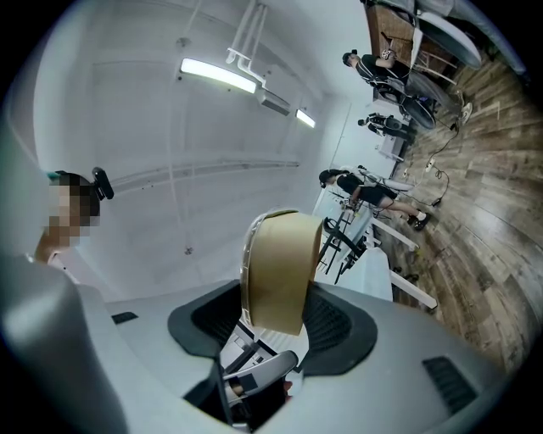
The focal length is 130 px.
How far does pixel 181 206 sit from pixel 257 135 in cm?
226.4

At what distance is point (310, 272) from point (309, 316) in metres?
0.038

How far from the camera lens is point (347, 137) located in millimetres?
3436

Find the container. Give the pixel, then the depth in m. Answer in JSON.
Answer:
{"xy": [280, 263], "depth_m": 0.095}

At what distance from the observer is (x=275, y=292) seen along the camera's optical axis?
95 millimetres

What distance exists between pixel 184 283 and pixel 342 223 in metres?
4.585

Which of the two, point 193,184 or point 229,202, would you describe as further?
point 229,202

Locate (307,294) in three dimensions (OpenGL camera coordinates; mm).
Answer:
(28, -61, -92)

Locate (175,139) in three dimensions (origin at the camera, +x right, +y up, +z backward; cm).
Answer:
(-148.8, 120.5, -151.1)

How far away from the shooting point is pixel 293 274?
93mm

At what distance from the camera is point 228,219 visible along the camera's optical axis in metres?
3.310

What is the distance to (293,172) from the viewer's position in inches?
190.68

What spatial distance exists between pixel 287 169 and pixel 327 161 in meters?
1.450

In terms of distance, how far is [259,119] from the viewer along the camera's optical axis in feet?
8.144

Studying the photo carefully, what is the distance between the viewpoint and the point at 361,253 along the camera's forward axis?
1.058 m

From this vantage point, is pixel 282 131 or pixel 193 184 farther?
pixel 282 131

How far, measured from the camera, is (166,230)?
6.672 ft

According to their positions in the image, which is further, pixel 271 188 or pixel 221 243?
pixel 271 188
